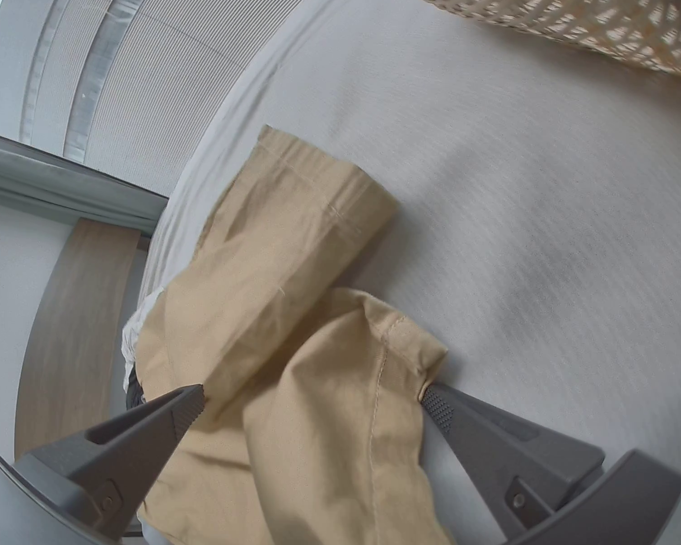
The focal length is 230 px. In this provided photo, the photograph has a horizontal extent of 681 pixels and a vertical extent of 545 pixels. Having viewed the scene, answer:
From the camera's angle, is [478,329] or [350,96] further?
[350,96]

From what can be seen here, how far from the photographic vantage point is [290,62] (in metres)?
0.275

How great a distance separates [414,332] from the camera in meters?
0.080

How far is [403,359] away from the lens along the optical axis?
0.271 feet

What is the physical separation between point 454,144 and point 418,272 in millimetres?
56

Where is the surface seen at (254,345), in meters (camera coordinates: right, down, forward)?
(-0.038, 0.033, 0.098)

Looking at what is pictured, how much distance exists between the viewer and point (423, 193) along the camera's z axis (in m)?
0.094

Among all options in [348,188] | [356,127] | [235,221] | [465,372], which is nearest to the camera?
[465,372]

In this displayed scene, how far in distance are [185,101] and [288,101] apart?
102.3 centimetres

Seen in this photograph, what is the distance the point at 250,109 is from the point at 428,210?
384 millimetres

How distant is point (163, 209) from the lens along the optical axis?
3.407 feet

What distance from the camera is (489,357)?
0.214 feet

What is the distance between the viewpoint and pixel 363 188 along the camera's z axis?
0.288ft

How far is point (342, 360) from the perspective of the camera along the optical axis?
9.3 centimetres

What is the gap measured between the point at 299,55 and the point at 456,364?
406 millimetres

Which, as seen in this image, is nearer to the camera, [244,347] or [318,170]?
[244,347]

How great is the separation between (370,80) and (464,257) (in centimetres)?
14.5

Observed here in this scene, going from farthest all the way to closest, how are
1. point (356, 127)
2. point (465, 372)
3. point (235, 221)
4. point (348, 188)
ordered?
point (235, 221) > point (356, 127) > point (348, 188) > point (465, 372)

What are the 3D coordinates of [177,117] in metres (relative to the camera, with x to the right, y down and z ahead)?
(-0.745, -0.739, 0.808)

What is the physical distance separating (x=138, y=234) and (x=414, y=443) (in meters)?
1.564

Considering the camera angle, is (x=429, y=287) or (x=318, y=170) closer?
(x=429, y=287)

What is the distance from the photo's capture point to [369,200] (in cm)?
8.8

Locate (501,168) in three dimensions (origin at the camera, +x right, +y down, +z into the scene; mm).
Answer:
(59, -37, 72)
